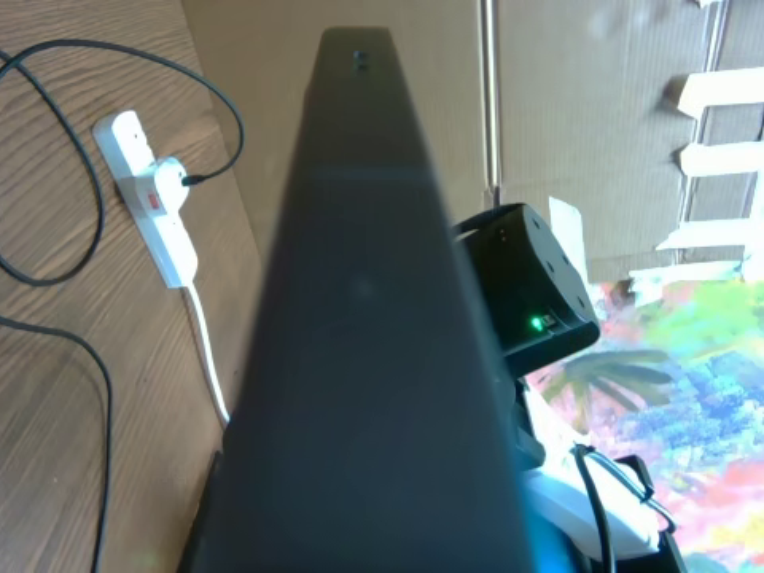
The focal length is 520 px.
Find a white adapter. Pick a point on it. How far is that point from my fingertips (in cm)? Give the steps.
Where the fingertips would meet: pixel (308, 470), depth ≈ 9.5 cm
White adapter: pixel (147, 175), depth ≈ 53.3 cm
Ahead = object depth − fingertip depth = 53.3 − 9.5 = 43.8 cm
Right of the fingertips ≈ -17.0 cm
Down from the fingertips ≈ -14.9 cm
Straight-line distance = √(ahead² + right² + down²) = √(43.8² + (-17.0)² + (-14.9)²) = 49.3 cm
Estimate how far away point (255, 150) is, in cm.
89.0
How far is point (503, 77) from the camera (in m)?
0.79
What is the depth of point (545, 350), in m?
0.23
